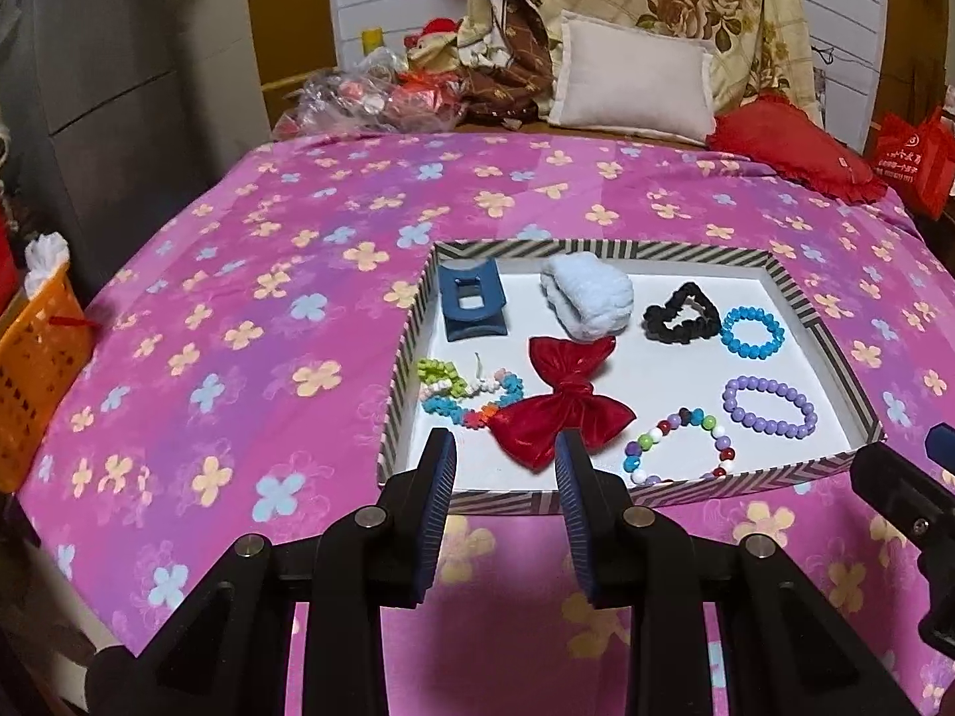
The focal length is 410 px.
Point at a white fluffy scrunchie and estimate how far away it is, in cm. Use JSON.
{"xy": [589, 294], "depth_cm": 28.3}
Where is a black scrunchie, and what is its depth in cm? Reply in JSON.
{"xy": [681, 313], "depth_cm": 32.6}
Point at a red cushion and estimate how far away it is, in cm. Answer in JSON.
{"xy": [796, 144], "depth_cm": 60.9}
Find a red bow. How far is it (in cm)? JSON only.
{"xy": [562, 411], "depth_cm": 23.6}
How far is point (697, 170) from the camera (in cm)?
52.8
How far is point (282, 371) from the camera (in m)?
0.29
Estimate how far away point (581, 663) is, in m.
0.15
